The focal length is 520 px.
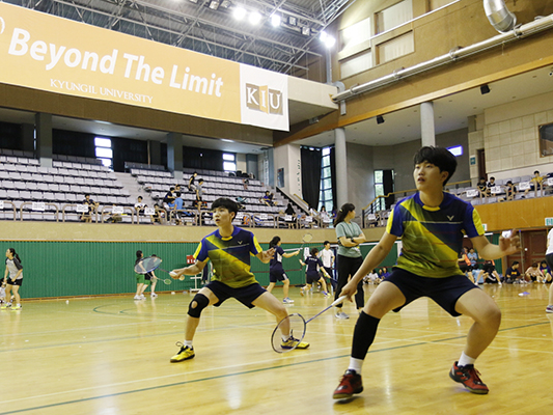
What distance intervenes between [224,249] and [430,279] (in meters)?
2.38

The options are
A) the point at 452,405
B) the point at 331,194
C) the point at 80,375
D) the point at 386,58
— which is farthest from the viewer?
the point at 331,194

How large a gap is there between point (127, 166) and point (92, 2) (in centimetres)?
841

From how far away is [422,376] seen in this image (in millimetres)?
3999

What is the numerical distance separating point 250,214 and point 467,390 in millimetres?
22741

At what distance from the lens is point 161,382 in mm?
4036

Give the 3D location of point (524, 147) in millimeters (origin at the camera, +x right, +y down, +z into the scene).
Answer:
(12193, -2934, 25487)

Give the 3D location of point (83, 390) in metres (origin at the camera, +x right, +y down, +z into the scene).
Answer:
(-1.43, 1.36, 3.84)

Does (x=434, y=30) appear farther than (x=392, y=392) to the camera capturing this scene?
Yes

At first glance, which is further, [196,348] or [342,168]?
[342,168]

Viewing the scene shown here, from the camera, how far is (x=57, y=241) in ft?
64.4

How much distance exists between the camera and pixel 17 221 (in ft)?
61.3

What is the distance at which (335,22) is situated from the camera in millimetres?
29918

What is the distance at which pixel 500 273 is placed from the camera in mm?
23740

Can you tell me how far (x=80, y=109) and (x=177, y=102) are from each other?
629 centimetres

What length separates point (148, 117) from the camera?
28007 mm

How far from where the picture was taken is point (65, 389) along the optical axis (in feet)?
12.8

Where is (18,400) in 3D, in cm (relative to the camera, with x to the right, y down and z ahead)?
(-178, 133, 357)

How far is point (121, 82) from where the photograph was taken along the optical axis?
20.9 m

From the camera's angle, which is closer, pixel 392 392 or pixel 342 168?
pixel 392 392

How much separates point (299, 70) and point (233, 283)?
28.7 m

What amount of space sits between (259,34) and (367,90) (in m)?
7.07

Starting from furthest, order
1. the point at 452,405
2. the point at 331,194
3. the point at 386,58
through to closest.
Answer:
1. the point at 331,194
2. the point at 386,58
3. the point at 452,405
